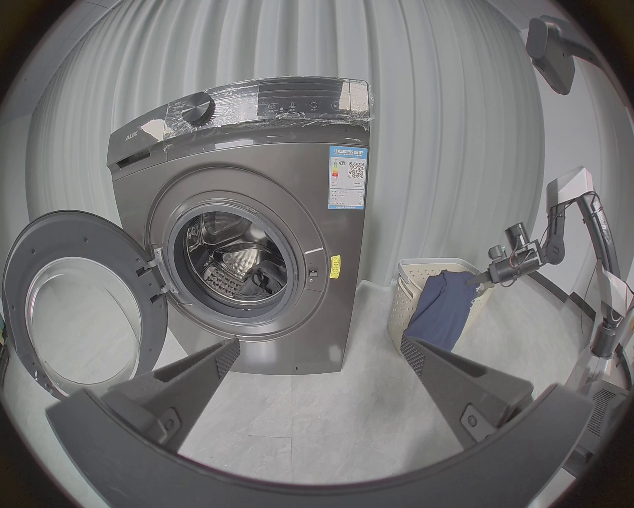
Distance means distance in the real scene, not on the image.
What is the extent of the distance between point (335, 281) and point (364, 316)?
0.587 meters

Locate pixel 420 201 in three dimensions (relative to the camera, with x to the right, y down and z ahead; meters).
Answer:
(0.593, -0.292, 0.864)

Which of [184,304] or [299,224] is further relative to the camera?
[184,304]

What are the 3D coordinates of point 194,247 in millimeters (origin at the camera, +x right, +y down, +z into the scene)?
(-481, -18, 589)

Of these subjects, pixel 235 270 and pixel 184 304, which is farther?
pixel 235 270

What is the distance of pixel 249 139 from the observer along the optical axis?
9.53 inches

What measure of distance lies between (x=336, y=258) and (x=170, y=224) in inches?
14.66

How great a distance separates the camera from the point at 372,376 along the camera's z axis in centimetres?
55.5

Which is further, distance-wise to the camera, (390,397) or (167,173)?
(390,397)

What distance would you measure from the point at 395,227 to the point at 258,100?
872 millimetres

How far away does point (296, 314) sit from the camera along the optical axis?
419 millimetres

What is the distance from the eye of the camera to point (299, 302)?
0.403m

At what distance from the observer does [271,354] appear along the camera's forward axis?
1.594 feet

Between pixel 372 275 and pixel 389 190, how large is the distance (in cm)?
54.2

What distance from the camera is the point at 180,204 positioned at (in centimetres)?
29.0

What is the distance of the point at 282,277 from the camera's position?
1.682 ft

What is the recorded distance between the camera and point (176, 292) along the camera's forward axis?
1.244ft

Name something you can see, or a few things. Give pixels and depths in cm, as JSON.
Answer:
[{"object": "drum", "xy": [230, 262], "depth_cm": 67.4}]
